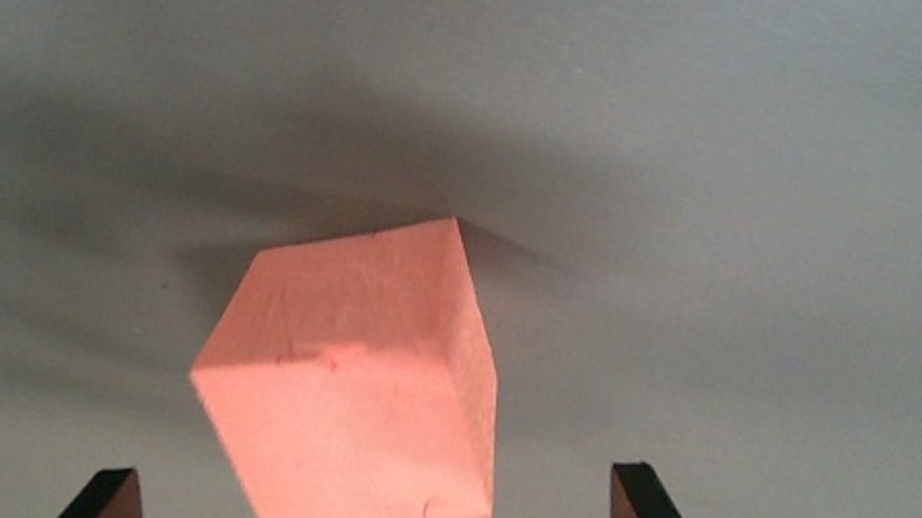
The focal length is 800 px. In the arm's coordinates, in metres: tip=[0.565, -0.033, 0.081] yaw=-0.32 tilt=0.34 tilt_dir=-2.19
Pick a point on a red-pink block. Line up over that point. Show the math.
Red-pink block: pixel (346, 364)
Spot straight below the gripper: (396, 395)
Offset right in the picture ≈ -0.012 m
Offset up in the picture ≈ 0.008 m
Picture right, in the arm's axes = (cos(yaw), sin(yaw)) = (cos(-0.32), sin(-0.32)) = (0.949, -0.315)
Picture up, in the arm's axes = (-sin(yaw), cos(yaw)) = (0.315, 0.949)
Move = offset right · picture right + offset up · picture up = -0.012 · (0.949, -0.315) + 0.008 · (0.315, 0.949) = (-0.009, 0.011) m
Target = tip + move = (0.565, -0.033) + (-0.009, 0.011) = (0.556, -0.022) m
Distance to move = √((-0.009)² + 0.011²) = 0.014 m
Lined up before moving (within 0.02 m)? 0.014 < 0.02, so yes
